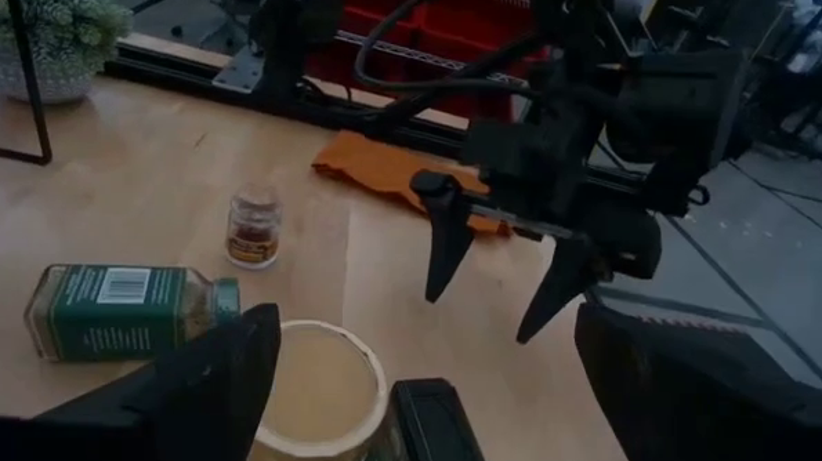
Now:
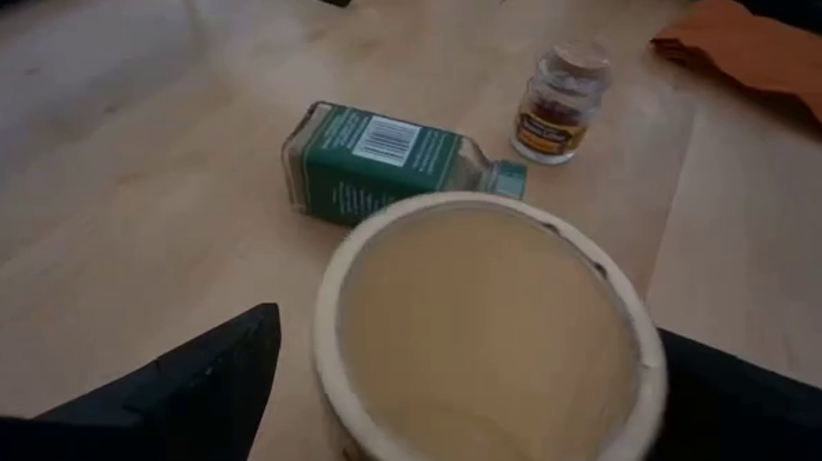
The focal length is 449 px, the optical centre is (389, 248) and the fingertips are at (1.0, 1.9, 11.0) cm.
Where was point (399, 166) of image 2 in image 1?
[140, 303]
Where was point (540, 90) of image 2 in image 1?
[238, 221]
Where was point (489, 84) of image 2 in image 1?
[200, 214]
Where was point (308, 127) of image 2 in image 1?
[48, 289]
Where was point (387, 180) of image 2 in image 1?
[133, 316]
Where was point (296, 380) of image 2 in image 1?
out of view
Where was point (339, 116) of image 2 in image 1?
[75, 274]
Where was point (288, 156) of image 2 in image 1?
[32, 318]
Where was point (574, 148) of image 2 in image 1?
[273, 254]
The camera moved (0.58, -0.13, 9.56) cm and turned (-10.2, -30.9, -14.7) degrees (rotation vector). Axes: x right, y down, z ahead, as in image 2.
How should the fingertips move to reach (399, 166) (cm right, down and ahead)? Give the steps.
Match in image 1: (140, 303)
Lens distortion: small
With the camera's turn undone = (140, 303) rotated by (10.2, 30.9, 14.7) degrees = (407, 192)
Disparity in y = 192 − 166 = 26 px
Pixels from centre = 192 − 248 = -56 px
Depth = (focal length × move down − pixels from centre × move ahead) / disparity = (449 × (-0.13) − (-56) × 9.56) / 26 = (-58.37 − (-535.36)) / 26 = 476.99 / 26 = 18.3 cm
Right of the camera = (x − centre x) × depth / focal length = (399 − 389) × 18.3 / 449 = 0.4 cm
Down from the camera = (y − centre y) × depth / focal length = (166 − 248) × 18.3 / 449 = -3.3 cm
From the fingertips = (right, down, depth) − fingertips = (0.4, -3.3, 18.3) − (1.0, 1.9, 11.0) = (-0.6, -5.2, 7.3) cm
Between the fingers? no
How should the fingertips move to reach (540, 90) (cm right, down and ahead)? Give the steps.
Match in image 1: (238, 221)
Lens distortion: small
With the camera's turn undone = (238, 221) rotated by (10.2, 30.9, 14.7) degrees = (507, 133)
Disparity in y = 133 − 90 = 43 px
Pixels from centre = 133 − 248 = -115 px
Depth = (focal length × move down − pixels from centre × move ahead) / disparity = (449 × (-0.13) − (-115) × 9.56) / 43 = (-58.37 − (-1099.4)) / 43 = 1041.03 / 43 = 24.2 cm
Right of the camera = (x − centre x) × depth / focal length = (540 − 389) × 24.2 / 449 = 8.1 cm
Down from the camera = (y − centre y) × depth / focal length = (90 − 248) × 24.2 / 449 = -8.5 cm
From the fingertips = (right, down, depth) − fingertips = (8.1, -8.5, 24.2) − (1.0, 1.9, 11.0) = (7.1, -10.4, 13.2) cm
Between the fingers? no
